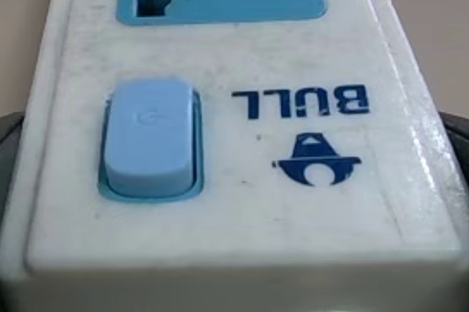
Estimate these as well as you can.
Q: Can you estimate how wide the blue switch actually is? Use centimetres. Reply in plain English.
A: A grasp on the blue switch requires a jaw opening of about 1.1 cm.
